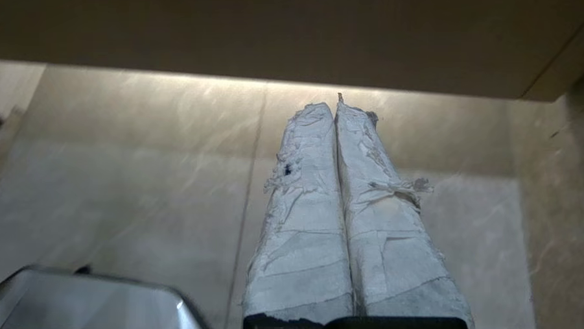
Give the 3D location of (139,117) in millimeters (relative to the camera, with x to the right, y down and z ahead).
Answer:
(-364, -113, 982)

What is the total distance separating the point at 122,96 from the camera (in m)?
1.007

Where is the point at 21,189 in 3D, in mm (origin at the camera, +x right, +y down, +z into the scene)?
(-606, 54, 925)

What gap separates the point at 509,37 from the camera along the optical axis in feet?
1.907

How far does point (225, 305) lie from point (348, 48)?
53.0 cm

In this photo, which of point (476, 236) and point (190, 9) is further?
point (476, 236)

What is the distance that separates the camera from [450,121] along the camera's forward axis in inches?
36.82

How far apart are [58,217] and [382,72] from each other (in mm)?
736

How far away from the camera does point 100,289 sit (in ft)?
1.938

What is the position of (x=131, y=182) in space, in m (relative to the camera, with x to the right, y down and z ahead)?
(-0.356, 0.038, 0.920)

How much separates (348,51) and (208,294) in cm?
53.0

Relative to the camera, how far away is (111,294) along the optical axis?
1.929 ft

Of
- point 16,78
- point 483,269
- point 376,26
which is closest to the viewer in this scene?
point 376,26

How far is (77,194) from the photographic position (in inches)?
35.94

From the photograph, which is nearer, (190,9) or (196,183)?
(190,9)

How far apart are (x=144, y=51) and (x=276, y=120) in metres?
0.343

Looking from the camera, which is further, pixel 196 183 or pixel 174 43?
pixel 196 183

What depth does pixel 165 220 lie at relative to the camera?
2.893 ft

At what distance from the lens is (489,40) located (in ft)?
1.938

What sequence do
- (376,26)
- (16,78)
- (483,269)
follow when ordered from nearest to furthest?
(376,26)
(483,269)
(16,78)

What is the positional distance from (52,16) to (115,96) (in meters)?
0.365

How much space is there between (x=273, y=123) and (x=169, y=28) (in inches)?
14.36

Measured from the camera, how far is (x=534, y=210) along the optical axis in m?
0.796
